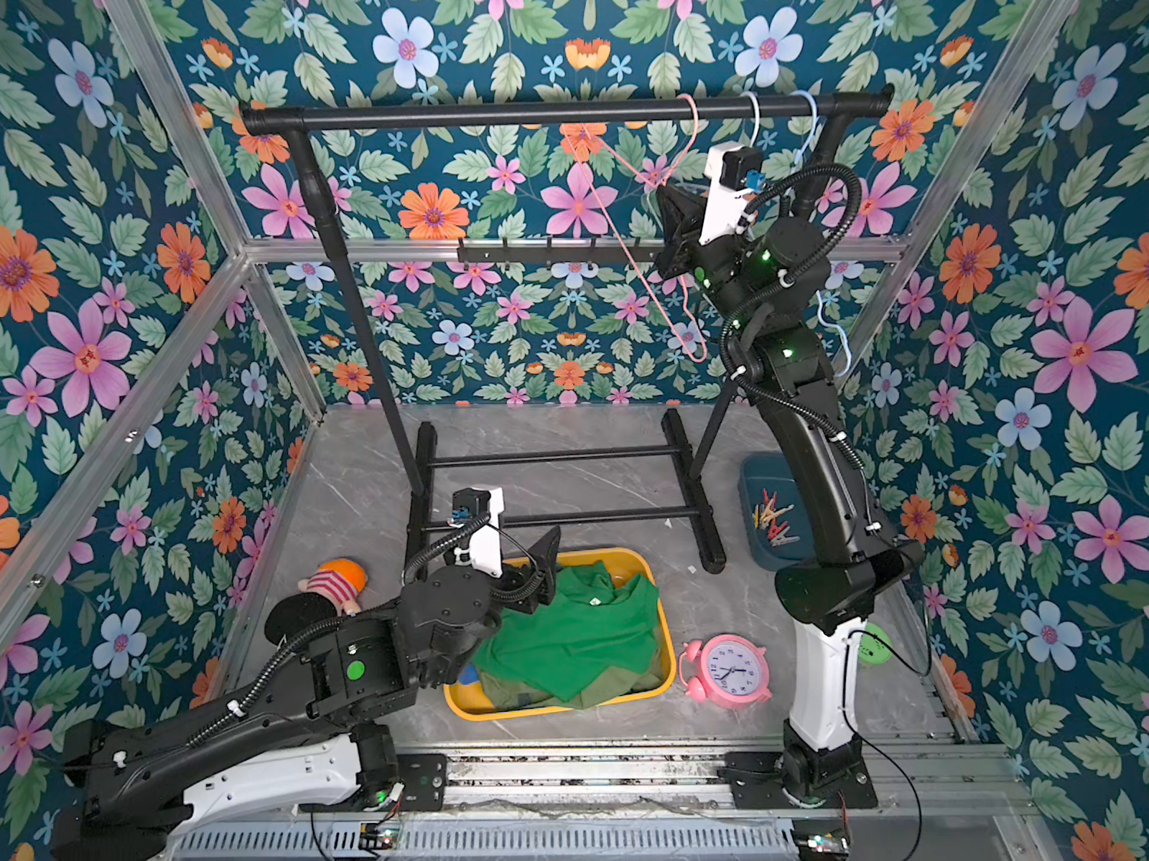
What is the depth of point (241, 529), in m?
0.987
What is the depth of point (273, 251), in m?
0.948
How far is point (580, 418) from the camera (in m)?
1.235
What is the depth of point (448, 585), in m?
0.445
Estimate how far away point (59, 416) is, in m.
0.622
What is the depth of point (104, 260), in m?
0.682
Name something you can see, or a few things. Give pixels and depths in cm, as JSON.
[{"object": "pink alarm clock", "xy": [714, 671], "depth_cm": 83.1}]
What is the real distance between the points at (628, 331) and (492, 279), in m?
0.304
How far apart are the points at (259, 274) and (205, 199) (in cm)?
14.5
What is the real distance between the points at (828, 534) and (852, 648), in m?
0.163
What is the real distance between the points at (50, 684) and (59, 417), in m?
0.311
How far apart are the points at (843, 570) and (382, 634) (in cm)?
42.9
